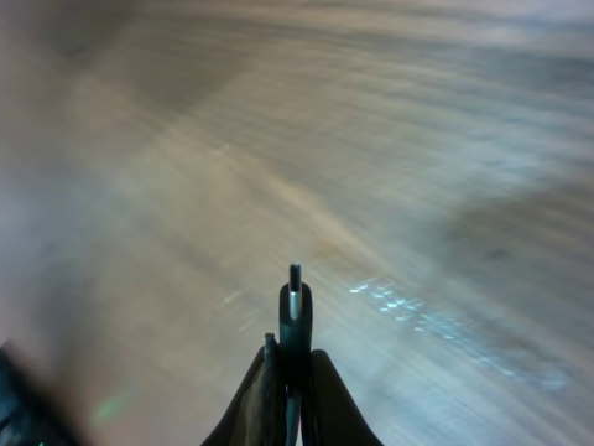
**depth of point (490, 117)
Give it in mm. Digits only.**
150

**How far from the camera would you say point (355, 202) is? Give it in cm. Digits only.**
19.1

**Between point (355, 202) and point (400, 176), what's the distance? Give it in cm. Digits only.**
2.5

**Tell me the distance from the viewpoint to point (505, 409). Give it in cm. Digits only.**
17.0

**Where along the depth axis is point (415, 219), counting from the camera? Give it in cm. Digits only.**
17.6

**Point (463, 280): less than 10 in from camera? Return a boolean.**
True

